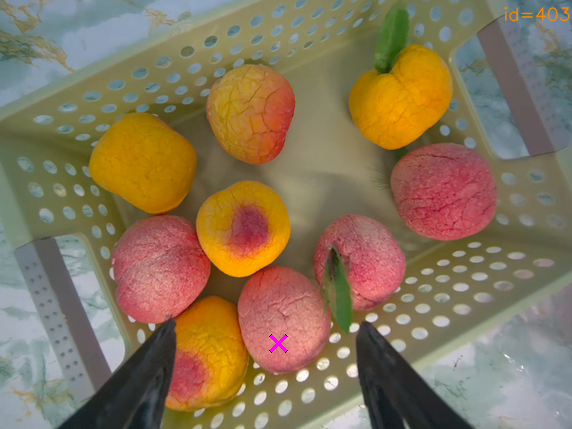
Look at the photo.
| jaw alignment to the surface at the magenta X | Right by 1.1 cm, then down by 6.2 cm |
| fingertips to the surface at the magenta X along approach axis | 3.8 cm |
